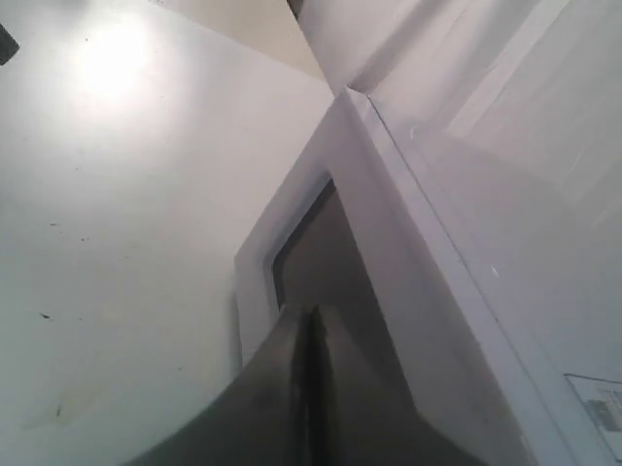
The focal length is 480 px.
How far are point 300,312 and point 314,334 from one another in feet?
0.04

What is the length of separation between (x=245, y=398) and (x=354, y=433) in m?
0.02

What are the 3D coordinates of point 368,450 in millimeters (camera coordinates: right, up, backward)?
(7, -30, -61)

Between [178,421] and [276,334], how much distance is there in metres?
0.27

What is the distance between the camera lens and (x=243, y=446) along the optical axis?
0.202 feet

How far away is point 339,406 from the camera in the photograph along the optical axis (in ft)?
0.24

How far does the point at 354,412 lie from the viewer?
0.237 ft

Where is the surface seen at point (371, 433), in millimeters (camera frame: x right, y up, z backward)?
(9, -30, -66)

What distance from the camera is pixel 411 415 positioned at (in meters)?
0.07

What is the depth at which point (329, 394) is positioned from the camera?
7.8 cm

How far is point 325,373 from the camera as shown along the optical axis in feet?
0.28

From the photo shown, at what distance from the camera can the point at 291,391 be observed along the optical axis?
0.255ft

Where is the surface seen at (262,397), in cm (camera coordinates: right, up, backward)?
(-0.7, -2.9, -7.6)

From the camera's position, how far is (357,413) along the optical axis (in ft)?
0.24

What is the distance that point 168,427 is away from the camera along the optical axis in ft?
1.06
